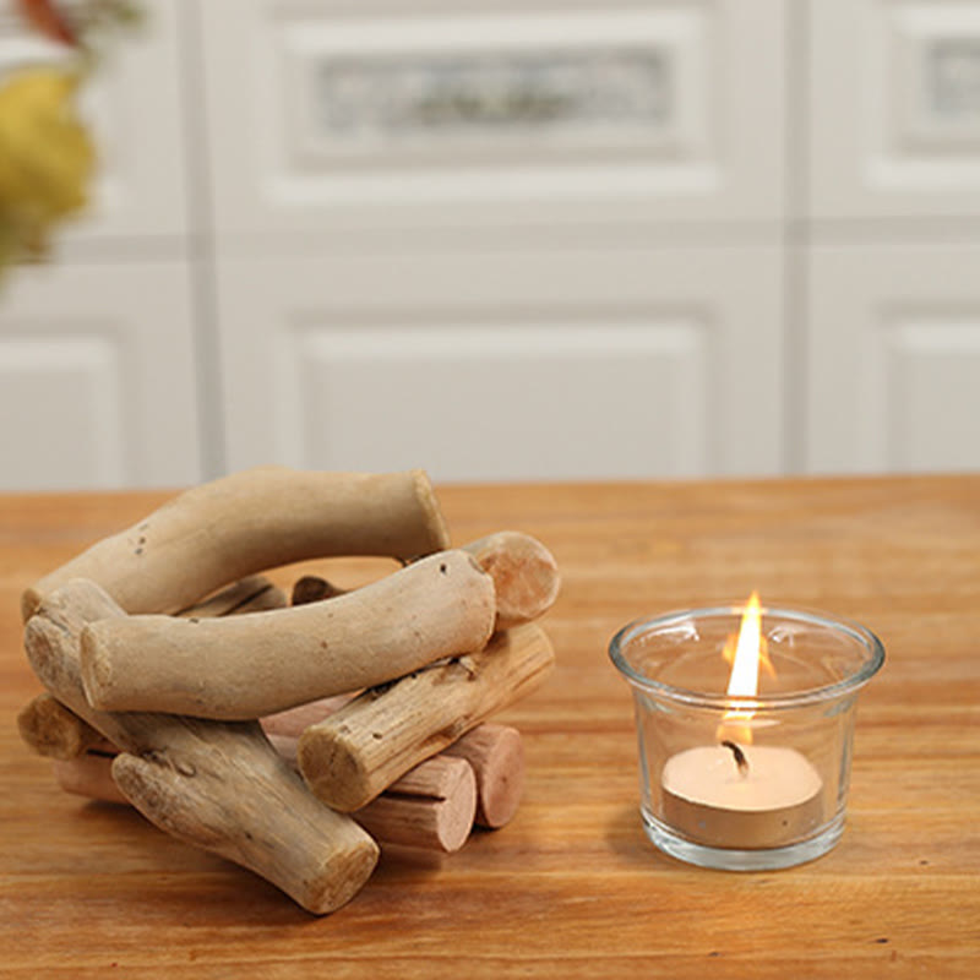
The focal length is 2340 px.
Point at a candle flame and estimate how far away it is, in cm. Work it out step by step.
Location: (745, 670)
Edges: (735, 741), (756, 592)
Size in pixels = sqrt((756 - 735)^2 + (741 - 592)^2) = 150 px
True size: about 3.7 cm
Depth = focal length * true size / size in pixels = 2340 * 3.7 / 150 = 57.7 cm
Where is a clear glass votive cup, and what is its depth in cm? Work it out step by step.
Location: (744, 740)
Edges: (739, 870), (741, 608)
Size in pixels = sqrt((741 - 739)^2 + (870 - 608)^2) = 262 px
True size: about 6.2 cm
Depth = focal length * true size / size in pixels = 2340 * 6.2 / 262 = 55.4 cm
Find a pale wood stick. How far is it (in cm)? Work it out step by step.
Location: (252, 533)
Edges: (25, 592), (433, 496)
Size in pixels = sqrt((433 - 25)^2 + (592 - 496)^2) = 419 px
True size: about 10.9 cm
Depth = focal length * true size / size in pixels = 2340 * 10.9 / 419 = 60.9 cm
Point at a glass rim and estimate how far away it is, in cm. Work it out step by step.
Location: (753, 698)
Edges: (609, 657), (883, 662)
Size in pixels = sqrt((883 - 609)^2 + (662 - 657)^2) = 274 px
True size: about 6.5 cm
Depth = focal length * true size / size in pixels = 2340 * 6.5 / 274 = 55.5 cm
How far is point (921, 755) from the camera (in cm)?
60.9
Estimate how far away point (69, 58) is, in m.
0.34
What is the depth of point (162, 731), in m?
0.54
